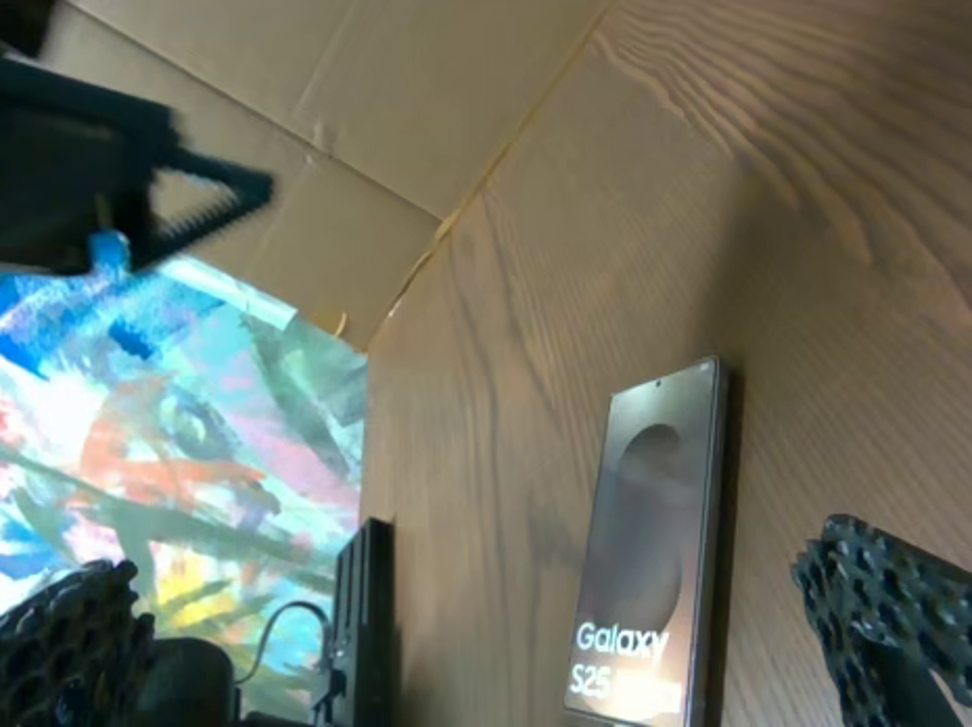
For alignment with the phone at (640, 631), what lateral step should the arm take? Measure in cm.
About 8.2 centimetres to the right.

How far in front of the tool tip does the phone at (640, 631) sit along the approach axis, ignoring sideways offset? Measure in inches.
The phone at (640, 631) is 5.5 inches ahead.

